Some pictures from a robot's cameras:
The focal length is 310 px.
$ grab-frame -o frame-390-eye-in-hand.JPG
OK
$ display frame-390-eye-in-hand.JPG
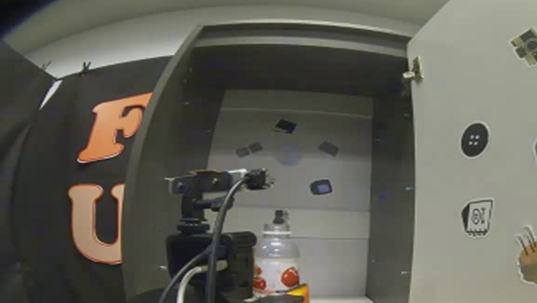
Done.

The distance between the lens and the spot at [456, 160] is 264 mm.
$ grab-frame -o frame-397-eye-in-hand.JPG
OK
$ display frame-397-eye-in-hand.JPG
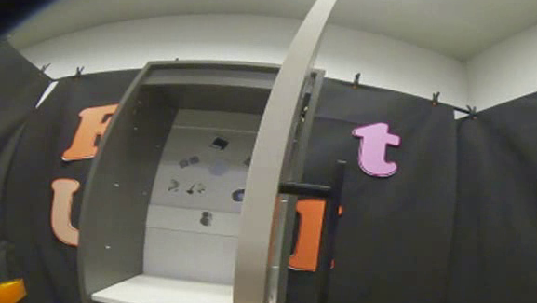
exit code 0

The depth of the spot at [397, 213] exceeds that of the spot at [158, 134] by 206 mm.
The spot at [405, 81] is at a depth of 2169 mm.
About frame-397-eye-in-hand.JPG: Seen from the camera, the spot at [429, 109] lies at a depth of 1267 mm.
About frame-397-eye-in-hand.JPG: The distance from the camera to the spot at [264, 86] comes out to 677 mm.
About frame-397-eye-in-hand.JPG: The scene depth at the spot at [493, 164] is 951 mm.
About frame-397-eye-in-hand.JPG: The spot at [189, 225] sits 831 mm from the camera.
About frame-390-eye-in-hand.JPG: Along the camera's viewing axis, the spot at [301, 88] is 745 mm out.
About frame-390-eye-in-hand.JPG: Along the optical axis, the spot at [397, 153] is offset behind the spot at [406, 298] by 134 mm.
